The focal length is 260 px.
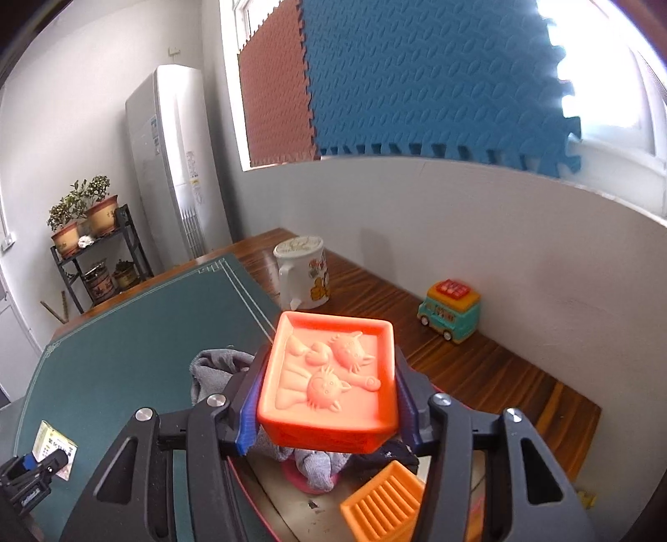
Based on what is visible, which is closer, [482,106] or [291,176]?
[482,106]

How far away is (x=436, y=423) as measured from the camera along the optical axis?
66mm

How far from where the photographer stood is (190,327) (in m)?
0.434

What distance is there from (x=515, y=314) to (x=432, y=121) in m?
0.287

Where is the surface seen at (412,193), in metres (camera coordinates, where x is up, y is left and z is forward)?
(0.132, -0.124, 0.344)

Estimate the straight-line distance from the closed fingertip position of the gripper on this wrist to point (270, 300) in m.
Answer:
0.360

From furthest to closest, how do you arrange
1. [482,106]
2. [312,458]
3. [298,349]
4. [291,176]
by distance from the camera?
[291,176]
[482,106]
[312,458]
[298,349]

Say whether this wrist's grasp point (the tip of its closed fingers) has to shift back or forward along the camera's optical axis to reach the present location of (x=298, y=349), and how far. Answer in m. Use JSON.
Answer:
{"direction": "back", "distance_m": 0.024}

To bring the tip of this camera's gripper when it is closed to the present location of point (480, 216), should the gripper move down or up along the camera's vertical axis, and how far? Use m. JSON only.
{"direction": "up", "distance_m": 0.117}

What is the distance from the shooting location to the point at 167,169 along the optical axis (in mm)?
1045

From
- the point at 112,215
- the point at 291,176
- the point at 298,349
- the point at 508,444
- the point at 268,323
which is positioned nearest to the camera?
the point at 508,444

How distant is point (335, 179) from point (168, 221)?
117.5 cm

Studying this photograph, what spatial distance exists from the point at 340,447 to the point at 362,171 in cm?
43.2

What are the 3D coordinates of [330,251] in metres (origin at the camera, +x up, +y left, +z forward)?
(0.080, -0.007, 0.634)

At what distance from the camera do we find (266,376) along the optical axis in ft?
0.300

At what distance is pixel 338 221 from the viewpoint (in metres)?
0.560

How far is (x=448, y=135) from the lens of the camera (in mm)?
282

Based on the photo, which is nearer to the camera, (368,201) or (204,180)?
(368,201)

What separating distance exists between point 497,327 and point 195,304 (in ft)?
1.849

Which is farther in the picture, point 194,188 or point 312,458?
point 194,188

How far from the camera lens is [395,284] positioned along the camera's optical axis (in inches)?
18.14

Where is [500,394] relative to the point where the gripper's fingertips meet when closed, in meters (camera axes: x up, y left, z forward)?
(-0.090, -0.196, 0.096)

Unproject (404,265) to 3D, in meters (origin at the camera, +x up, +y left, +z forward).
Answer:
(0.031, -0.131, 0.419)

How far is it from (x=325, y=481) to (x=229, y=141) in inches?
58.34

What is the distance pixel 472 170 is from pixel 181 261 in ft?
4.958

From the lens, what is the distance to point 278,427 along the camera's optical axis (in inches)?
3.14

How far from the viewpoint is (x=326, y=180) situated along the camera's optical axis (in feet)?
1.762
